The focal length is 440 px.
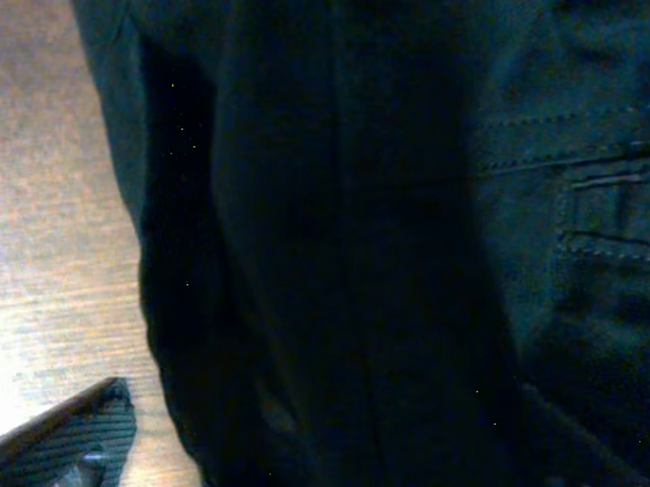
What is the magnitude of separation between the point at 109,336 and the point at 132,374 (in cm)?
1.9

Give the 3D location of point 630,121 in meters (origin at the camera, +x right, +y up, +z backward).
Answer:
(0.090, 0.036, -0.128)

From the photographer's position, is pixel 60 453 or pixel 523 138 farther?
pixel 523 138

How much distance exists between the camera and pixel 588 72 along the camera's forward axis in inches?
5.08

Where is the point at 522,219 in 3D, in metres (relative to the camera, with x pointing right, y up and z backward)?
(0.062, 0.008, -0.139)

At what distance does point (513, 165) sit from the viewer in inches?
5.36

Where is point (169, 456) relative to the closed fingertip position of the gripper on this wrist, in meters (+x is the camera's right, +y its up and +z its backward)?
(-0.069, -0.062, -0.101)

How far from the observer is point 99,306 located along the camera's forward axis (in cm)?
16.8

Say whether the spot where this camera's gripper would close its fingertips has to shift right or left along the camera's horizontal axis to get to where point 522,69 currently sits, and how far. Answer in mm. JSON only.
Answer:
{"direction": "right", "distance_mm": 59}

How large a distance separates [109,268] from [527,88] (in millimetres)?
156

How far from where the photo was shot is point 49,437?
0.217 ft

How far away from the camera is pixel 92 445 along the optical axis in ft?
0.26

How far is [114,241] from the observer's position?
16.0 centimetres

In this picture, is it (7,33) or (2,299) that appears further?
(2,299)

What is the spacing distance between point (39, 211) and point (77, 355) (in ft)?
0.20

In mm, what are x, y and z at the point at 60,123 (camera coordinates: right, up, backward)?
(-89, 40, -146)

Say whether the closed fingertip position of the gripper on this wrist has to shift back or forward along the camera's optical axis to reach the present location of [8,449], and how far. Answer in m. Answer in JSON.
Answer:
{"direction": "back", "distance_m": 0.033}

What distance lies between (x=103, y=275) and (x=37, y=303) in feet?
0.09

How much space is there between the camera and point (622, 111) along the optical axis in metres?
0.13

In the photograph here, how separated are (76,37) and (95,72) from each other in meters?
0.01

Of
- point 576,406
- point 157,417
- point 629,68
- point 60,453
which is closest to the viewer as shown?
point 60,453

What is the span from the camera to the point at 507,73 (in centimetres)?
13.0

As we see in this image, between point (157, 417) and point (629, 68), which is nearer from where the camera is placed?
point (629, 68)

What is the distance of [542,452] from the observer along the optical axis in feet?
0.27

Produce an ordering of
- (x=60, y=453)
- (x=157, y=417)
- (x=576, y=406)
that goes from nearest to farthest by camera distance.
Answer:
(x=60, y=453) < (x=576, y=406) < (x=157, y=417)

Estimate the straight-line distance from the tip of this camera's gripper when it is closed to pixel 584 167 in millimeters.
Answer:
104

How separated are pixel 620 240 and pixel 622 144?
2.9cm
